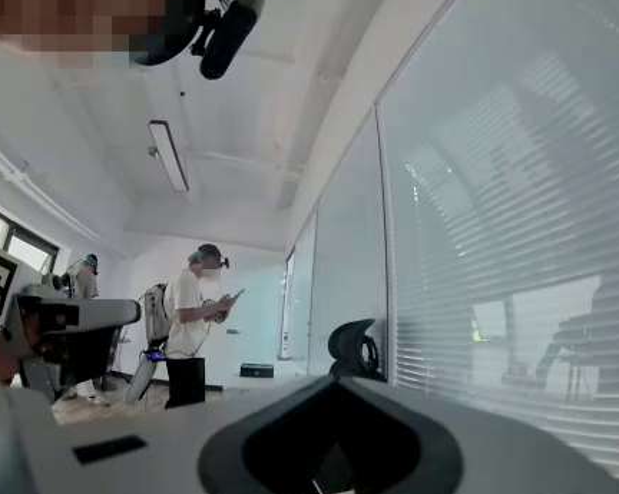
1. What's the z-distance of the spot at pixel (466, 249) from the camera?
Roughly 456 mm
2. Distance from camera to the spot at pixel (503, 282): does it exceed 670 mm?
No
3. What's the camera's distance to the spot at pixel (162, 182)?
Roughly 3483 mm
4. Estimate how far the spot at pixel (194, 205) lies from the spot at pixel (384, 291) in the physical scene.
Roughly 4144 mm
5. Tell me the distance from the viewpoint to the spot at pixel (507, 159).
Roughly 365 mm
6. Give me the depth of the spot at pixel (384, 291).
Roughly 778 mm
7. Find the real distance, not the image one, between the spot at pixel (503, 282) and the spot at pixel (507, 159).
Roughly 290 mm
